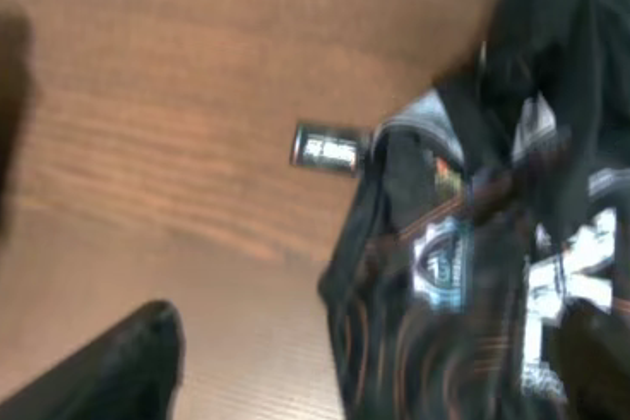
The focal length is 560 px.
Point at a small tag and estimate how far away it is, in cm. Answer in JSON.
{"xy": [327, 148], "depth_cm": 36.5}
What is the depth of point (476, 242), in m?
0.339
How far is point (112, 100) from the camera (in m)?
0.380
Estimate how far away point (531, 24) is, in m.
0.337
